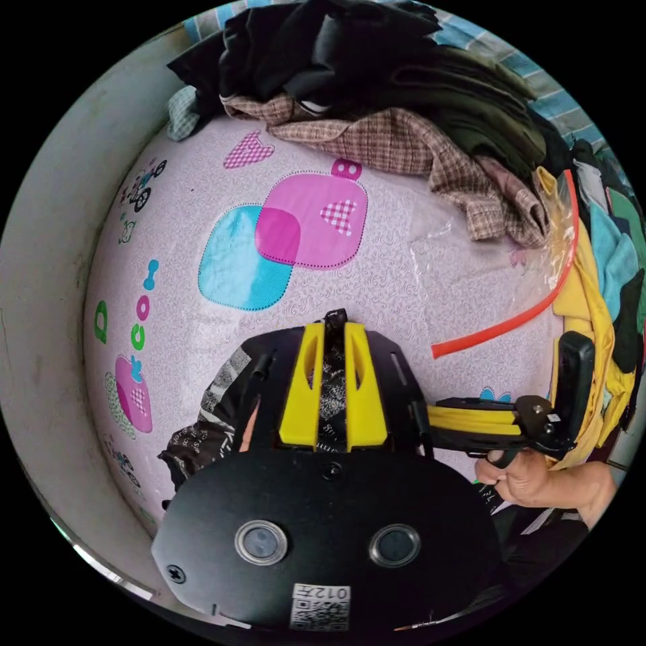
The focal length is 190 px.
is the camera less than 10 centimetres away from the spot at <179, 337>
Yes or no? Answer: no
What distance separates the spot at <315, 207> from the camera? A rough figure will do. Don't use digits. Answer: nineteen centimetres
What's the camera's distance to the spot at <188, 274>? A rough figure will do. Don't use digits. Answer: nineteen centimetres
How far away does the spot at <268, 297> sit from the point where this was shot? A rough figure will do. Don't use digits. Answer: eighteen centimetres
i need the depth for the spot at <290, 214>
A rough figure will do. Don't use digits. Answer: nineteen centimetres
